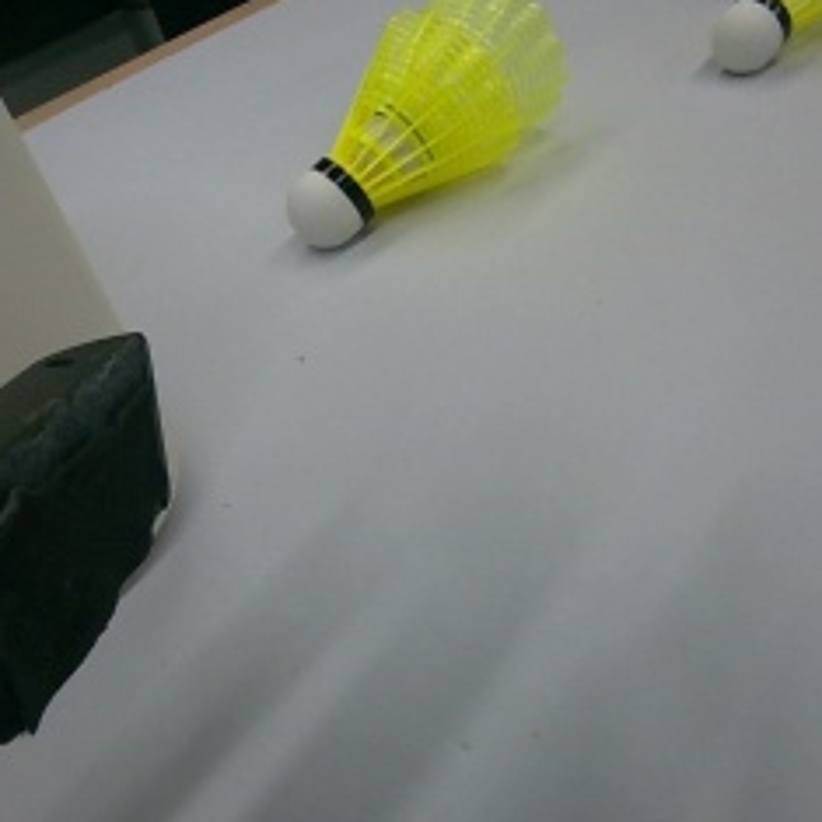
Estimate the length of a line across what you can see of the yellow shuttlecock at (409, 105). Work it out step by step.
True size ≈ 5.0 cm
Endpoints: (375, 54), (456, 176)
Size in pixels = sqrt((456 - 375)^2 + (176 - 54)^2) = 146 px
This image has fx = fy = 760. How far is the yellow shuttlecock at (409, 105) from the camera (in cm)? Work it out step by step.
Depth = focal length * true size / size in pixels = 760 * 5.0 / 146 = 26.0 cm
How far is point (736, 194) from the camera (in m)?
0.249
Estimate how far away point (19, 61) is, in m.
1.587
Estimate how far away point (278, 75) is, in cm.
41.0
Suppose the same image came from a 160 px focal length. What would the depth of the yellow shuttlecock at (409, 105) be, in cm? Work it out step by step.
Depth = focal length * true size / size in pixels = 160 * 5.0 / 146 = 5.5 cm
